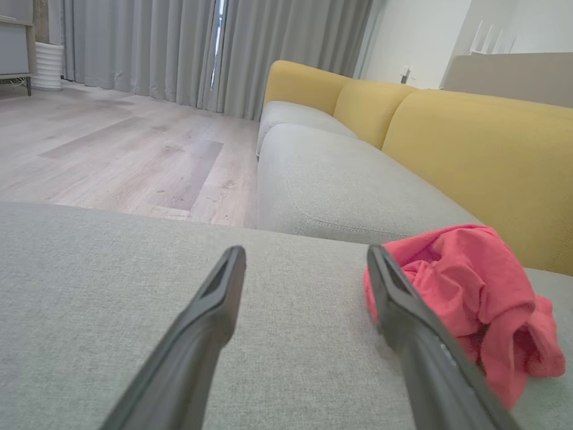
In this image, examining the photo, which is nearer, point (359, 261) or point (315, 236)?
point (359, 261)

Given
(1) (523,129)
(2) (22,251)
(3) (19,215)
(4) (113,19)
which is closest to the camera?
(2) (22,251)

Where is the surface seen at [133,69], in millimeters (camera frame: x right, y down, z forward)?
(-1540, -1469, 3223)

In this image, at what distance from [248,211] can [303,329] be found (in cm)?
109.4

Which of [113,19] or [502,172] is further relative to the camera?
[113,19]

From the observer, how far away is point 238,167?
183.2cm

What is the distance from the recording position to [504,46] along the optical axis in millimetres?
1624

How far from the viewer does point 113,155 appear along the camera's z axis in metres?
1.594

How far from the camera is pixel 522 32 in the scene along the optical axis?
5.038 feet

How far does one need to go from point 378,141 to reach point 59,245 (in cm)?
161.2

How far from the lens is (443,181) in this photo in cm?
105.5

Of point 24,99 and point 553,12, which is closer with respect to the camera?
point 553,12

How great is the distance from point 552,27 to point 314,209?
1662 mm

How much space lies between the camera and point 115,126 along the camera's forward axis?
2.081 meters

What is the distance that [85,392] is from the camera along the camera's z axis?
0.567 ft

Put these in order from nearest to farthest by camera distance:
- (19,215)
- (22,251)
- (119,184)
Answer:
(22,251)
(19,215)
(119,184)

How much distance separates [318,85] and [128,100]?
1.757 m

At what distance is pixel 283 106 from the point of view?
2.229 meters

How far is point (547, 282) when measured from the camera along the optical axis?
0.463 metres

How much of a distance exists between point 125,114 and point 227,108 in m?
1.255

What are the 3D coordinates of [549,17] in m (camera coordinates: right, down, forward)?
(1.261, -0.954, 1.384)

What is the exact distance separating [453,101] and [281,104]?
138.1cm

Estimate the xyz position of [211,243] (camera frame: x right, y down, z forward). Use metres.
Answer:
(-0.085, 0.033, 0.356)
